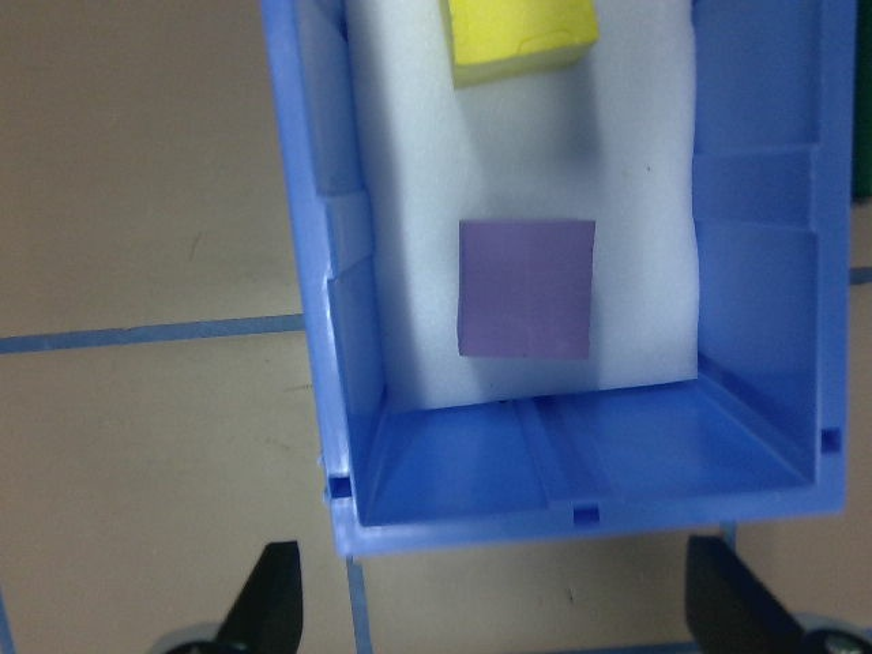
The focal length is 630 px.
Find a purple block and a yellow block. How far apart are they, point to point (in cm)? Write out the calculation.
Purple block: at (525, 269), depth ≈ 27.8 cm
Yellow block: at (500, 37), depth ≈ 25.7 cm
Offset in the image plane ≈ 9.4 cm
Depth offset = 27.8 - 25.7 = 2.1 cm
Distance = √(offset in the image plane² + depth offset²) = √(9.4² + 2.1²) = 9.6 cm
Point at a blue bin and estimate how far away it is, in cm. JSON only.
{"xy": [737, 443], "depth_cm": 28.5}
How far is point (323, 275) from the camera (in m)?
0.235
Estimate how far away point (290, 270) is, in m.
0.369
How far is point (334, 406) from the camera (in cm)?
24.4
